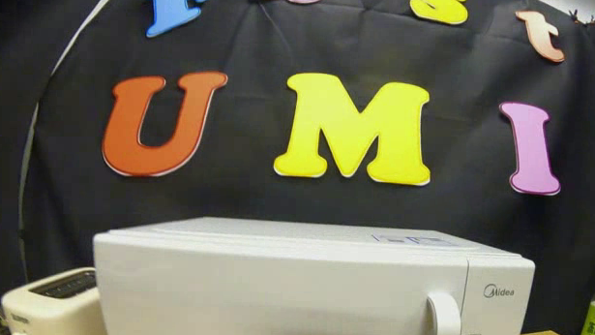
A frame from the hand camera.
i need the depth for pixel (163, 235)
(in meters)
0.243m
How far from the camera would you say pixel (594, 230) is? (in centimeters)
57.8cm
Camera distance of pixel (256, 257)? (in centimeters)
21.7cm
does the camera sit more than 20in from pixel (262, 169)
yep
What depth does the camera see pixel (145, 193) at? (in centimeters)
65.9cm
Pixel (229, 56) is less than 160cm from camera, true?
yep
